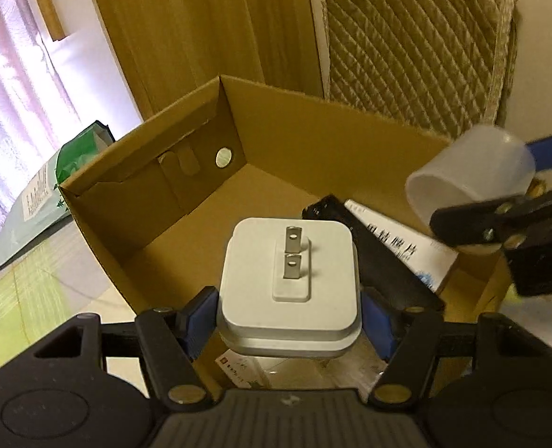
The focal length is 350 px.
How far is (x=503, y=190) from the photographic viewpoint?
13.4 centimetres

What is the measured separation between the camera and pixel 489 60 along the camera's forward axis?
46.8cm

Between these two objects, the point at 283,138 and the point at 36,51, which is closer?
the point at 283,138

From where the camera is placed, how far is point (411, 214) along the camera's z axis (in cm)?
28.8

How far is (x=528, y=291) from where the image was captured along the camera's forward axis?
83 mm

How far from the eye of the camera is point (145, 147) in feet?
1.075

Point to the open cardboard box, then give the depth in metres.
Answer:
(280, 134), 0.354 metres

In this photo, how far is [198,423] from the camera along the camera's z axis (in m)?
0.054

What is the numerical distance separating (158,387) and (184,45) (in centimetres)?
64.7

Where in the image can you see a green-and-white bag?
(63, 176)

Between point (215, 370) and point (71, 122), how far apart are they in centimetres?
128.5

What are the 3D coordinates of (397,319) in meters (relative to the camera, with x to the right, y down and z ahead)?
(0.037, 0.030, 0.101)

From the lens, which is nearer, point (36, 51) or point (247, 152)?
point (247, 152)

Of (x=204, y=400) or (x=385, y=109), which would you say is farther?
(x=385, y=109)

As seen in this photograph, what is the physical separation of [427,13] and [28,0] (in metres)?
1.219

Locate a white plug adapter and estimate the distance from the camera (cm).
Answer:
(289, 284), 13.4 cm

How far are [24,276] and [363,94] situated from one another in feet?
2.425

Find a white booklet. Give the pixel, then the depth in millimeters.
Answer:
[402, 247], 286 millimeters

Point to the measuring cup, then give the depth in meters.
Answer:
[473, 176], 0.135 meters

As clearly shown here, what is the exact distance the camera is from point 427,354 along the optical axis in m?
0.073

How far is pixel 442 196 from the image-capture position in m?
0.146

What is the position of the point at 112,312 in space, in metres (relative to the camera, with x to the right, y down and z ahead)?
(-0.172, 0.094, 0.334)
